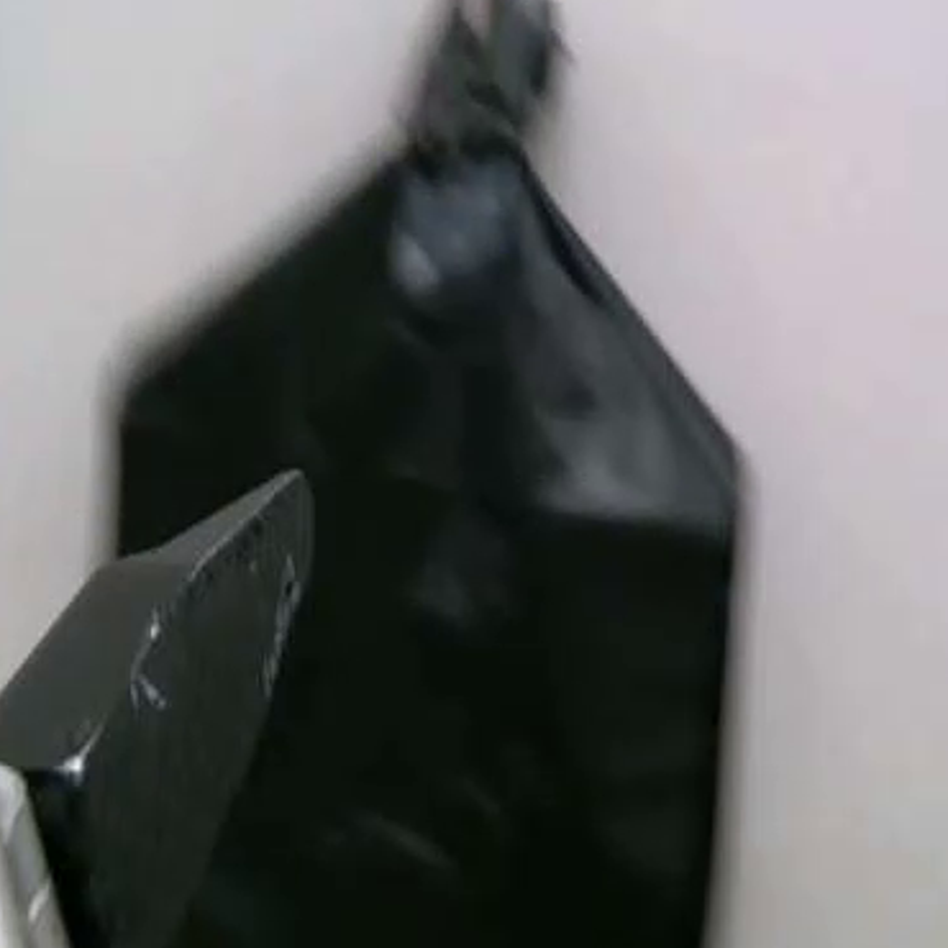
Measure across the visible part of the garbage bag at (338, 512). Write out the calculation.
Real span ≈ 29.7 cm
Edges: (118, 516), (736, 506)
Apparent span = √((736 - 118)² + (516 - 506)²) = 618 px
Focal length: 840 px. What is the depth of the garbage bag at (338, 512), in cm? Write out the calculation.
Depth = focal length · real span / apparent span = 840 · 29.7 / 618 = 40.4 cm
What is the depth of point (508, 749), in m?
0.38
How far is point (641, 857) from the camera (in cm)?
37.2
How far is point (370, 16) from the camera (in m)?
0.43
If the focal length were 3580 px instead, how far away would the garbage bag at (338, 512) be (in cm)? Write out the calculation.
Depth = focal length · real span / apparent span = 3580 · 29.7 / 618 = 172.0 cm
